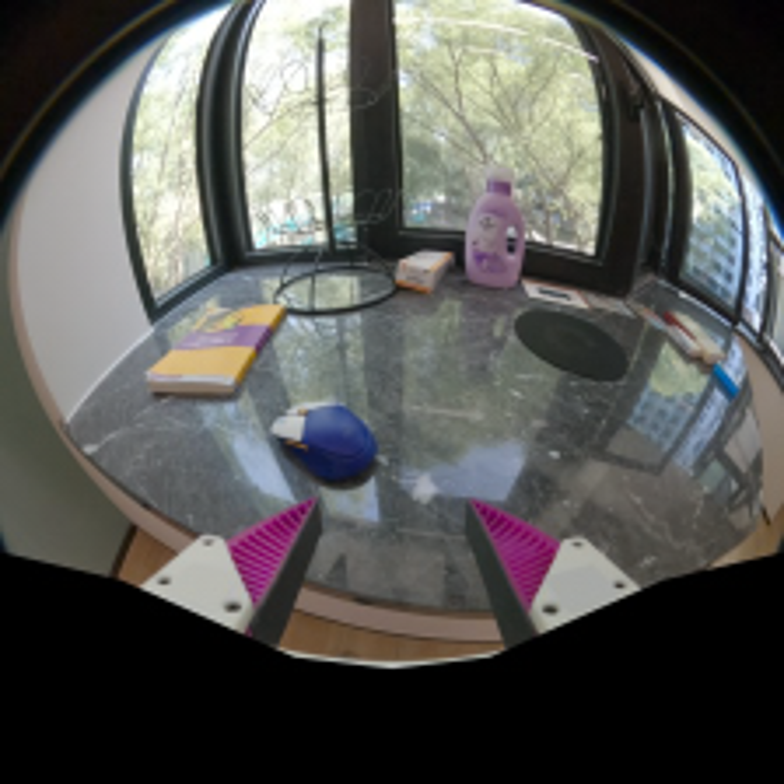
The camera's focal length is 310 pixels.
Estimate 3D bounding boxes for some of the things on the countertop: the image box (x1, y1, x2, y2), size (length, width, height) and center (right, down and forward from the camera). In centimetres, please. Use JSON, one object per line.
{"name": "blue computer mouse", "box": [273, 402, 378, 483], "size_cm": [9.5, 5.5, 4.0], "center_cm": [-6.4, 4.5, 27.3]}

